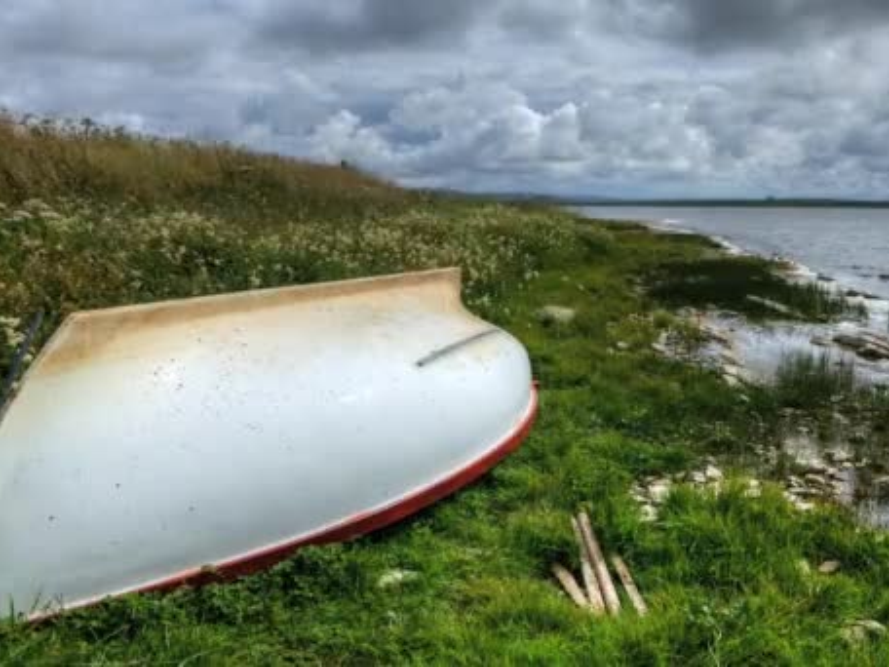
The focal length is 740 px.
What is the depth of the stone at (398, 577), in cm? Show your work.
Endpoints: (376, 583), (419, 574)
Physical size ≈ 26.3 cm
Size in pixels = sqrt((419 - 376)^2 + (583 - 574)^2) = 44 px
Distance from the camera = focal length * physical size / size in pixels = 740 * 26.3 / 44 = 442.3 cm
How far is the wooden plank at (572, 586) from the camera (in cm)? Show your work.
Endpoints: (554, 563), (587, 608)
Physical size ≈ 34.2 cm
Size in pixels = sqrt((587 - 554)^2 + (608 - 563)^2) = 56 px
Distance from the camera = focal length * physical size / size in pixels = 740 * 34.2 / 56 = 451.9 cm
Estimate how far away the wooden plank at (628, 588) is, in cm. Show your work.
Endpoints: (613, 553), (644, 614)
Physical size ≈ 41.8 cm
Size in pixels = sqrt((644 - 613)^2 + (614 - 553)^2) = 68 px
Distance from the camera = focal length * physical size / size in pixels = 740 * 41.8 / 68 = 454.9 cm
